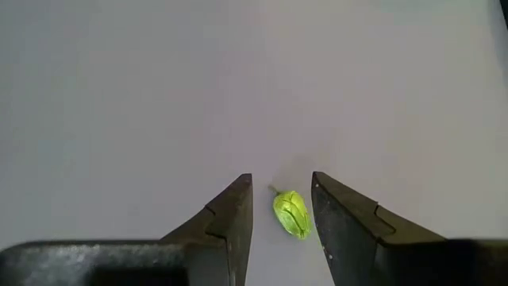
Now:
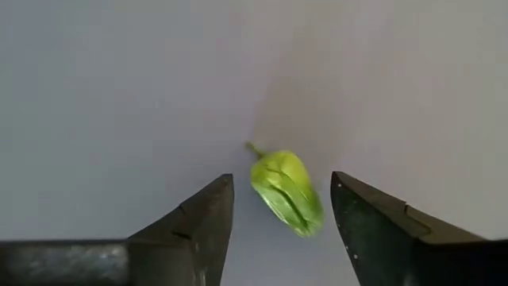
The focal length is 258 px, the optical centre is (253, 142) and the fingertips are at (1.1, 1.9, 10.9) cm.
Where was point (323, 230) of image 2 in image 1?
[311, 235]
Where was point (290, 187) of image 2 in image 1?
[294, 210]
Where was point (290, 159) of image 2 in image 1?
[296, 195]
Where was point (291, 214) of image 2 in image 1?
[294, 225]
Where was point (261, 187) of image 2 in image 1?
[279, 210]
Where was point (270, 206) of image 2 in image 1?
[282, 222]
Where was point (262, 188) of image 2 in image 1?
[279, 210]
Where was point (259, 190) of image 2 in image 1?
[277, 211]
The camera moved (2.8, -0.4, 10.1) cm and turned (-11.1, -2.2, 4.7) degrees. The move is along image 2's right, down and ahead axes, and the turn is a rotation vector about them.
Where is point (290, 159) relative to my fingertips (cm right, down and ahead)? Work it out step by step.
In image 1: (296, 195)
Lens distortion: small, but the shift is too small to rely on once the turn is undone
Depth by eye ≈ 11.4 cm
Right of the camera = (x − centre x) × depth / focal length = (290 − 253) × 11.4 / 258 = 1.6 cm
Down from the camera = (y − centre y) × depth / focal length = (159 − 142) × 11.4 / 258 = 0.8 cm
From the fingertips = (right, down, depth) − fingertips = (1.6, 0.8, 11.4) − (1.1, 1.9, 10.9) = (0.5, -1.1, 0.5) cm
Between the fingers? maybe
